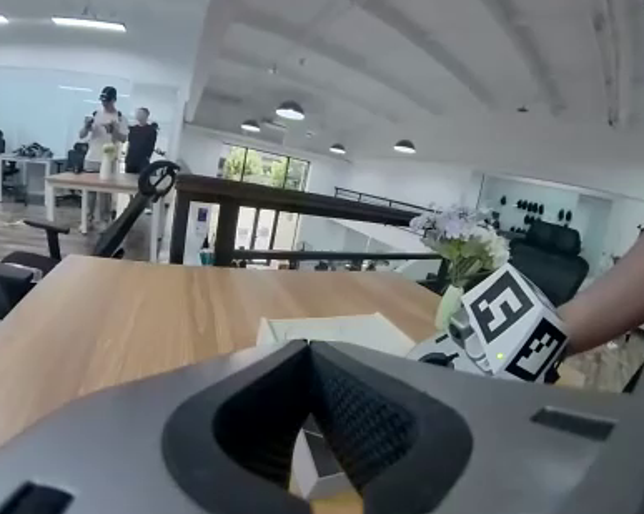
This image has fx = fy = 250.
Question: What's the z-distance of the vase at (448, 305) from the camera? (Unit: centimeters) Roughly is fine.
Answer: 66

